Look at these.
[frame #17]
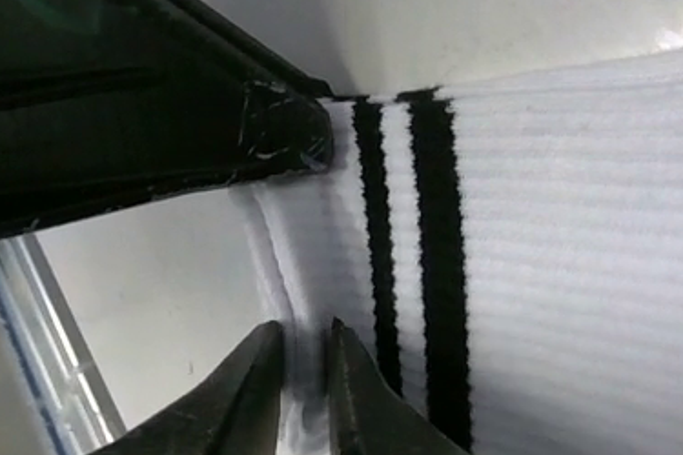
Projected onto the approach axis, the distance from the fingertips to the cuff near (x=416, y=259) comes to 10 millimeters.
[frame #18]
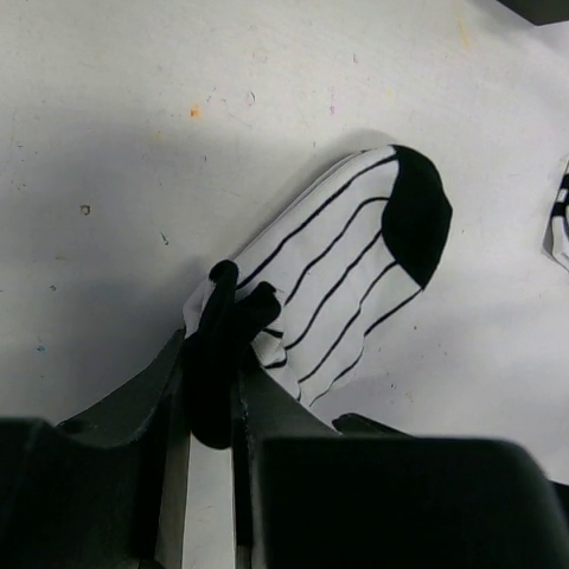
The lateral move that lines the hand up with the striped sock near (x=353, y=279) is 54 millimeters right.
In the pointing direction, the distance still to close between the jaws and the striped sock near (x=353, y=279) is 42 millimeters.
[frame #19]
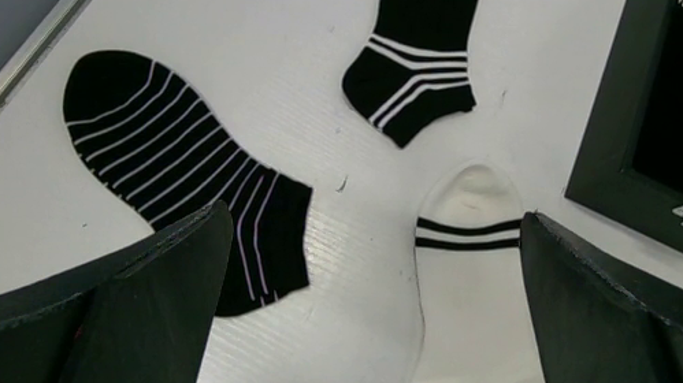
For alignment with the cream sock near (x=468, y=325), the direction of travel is right.
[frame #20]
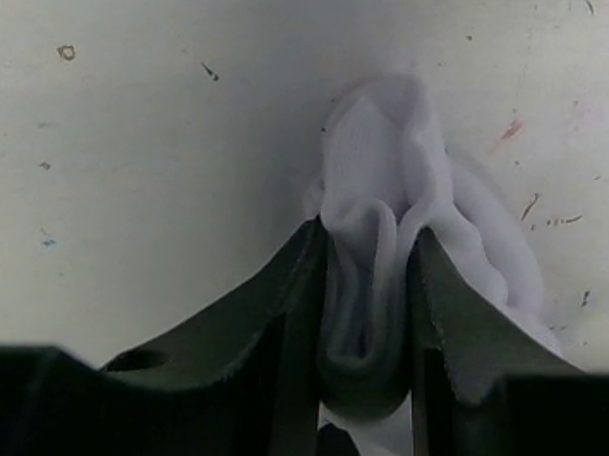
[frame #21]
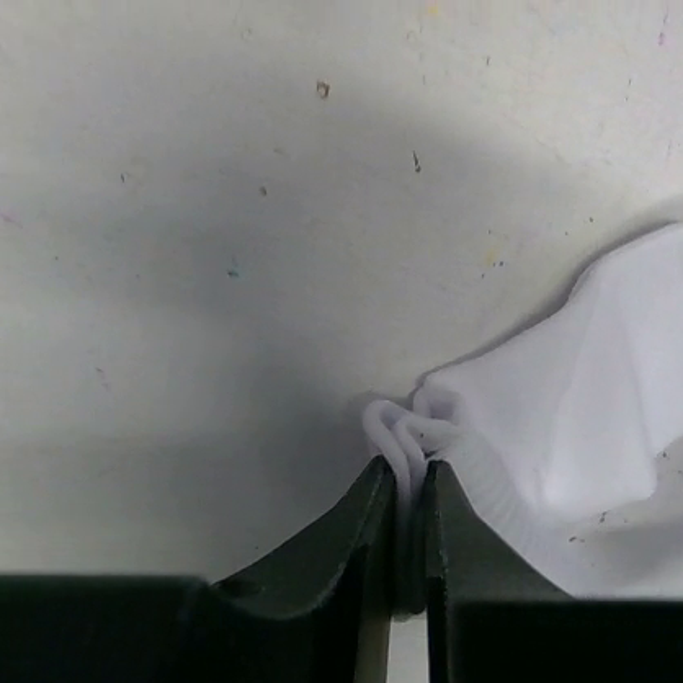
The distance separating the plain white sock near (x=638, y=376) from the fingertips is 105 millimeters.
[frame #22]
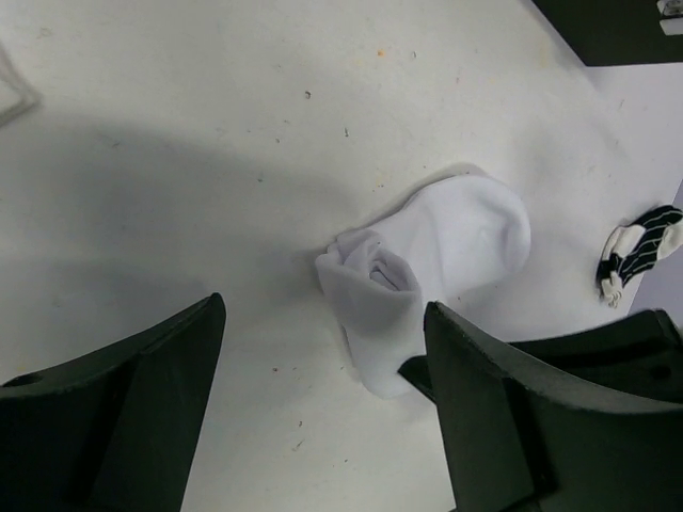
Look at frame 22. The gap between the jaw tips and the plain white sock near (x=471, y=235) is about 156 millimeters.
